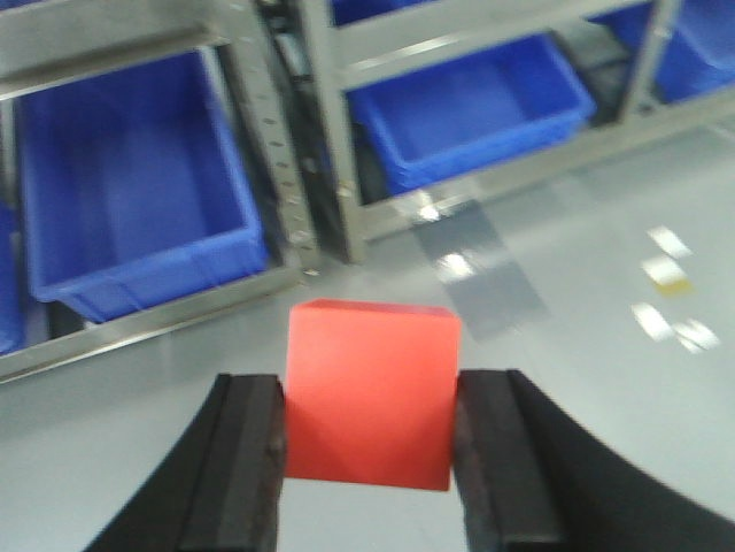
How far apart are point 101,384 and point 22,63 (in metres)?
0.633

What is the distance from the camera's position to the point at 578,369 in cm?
101.8

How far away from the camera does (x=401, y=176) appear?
1213mm

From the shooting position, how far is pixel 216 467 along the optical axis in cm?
8.6

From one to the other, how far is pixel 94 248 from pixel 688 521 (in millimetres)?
1384

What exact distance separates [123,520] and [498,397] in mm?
64

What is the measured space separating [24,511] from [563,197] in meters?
1.154

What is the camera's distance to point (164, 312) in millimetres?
1192

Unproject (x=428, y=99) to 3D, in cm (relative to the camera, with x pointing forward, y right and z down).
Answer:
(144.9, 16.0, -39.7)

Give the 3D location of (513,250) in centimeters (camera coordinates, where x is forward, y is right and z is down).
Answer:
(110.5, 28.8, -0.9)

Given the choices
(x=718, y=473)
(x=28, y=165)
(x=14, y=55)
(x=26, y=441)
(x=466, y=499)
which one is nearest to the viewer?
(x=466, y=499)

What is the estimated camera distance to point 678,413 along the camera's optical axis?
97.4cm

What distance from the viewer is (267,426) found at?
0.098 m

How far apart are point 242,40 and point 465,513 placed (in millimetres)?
742

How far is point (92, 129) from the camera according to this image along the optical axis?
1387 millimetres

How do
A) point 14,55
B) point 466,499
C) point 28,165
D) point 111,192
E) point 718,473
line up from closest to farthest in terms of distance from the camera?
point 466,499 < point 14,55 < point 718,473 < point 28,165 < point 111,192

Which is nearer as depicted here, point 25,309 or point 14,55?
point 14,55

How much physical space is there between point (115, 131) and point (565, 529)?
152.0 cm

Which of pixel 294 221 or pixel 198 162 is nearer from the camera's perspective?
pixel 294 221

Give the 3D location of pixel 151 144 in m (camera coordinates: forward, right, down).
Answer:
(1.410, -0.533, -0.274)

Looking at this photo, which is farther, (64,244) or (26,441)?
(64,244)

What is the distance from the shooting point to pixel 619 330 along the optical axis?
999 millimetres

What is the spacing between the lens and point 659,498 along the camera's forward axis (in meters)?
0.070
